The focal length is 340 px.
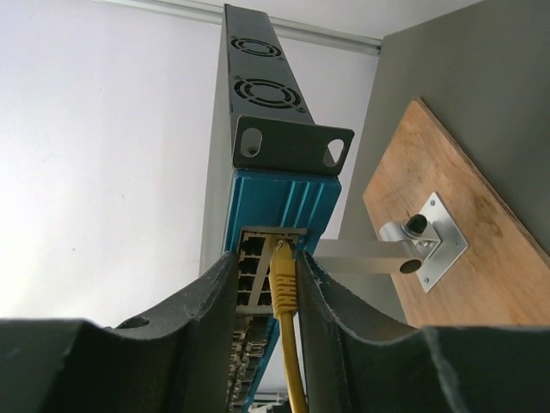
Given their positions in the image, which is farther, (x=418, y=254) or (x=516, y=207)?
(x=418, y=254)

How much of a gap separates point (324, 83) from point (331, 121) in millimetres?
91

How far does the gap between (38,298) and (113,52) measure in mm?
645

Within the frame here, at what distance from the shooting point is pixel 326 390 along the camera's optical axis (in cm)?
7.2

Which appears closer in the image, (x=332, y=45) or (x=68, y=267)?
(x=332, y=45)

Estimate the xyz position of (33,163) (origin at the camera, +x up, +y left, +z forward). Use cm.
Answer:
(10.2, 53.3, 73.7)

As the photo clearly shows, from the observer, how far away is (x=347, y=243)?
1.312 feet

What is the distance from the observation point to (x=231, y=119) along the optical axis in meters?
0.151

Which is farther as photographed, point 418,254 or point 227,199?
point 418,254

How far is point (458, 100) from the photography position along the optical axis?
1.481 ft

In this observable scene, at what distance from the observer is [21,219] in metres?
0.778

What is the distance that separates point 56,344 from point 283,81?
19.3 centimetres

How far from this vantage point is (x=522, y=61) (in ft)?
1.182

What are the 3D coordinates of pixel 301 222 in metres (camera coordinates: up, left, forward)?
(-0.005, -0.011, 0.142)

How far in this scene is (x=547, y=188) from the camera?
0.316 meters

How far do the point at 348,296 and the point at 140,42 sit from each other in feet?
2.484

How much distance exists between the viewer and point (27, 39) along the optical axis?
652mm

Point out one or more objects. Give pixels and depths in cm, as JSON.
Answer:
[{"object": "metal bracket", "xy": [421, 241], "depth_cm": 42.8}, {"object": "yellow plug", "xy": [283, 280], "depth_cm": 13.7}]
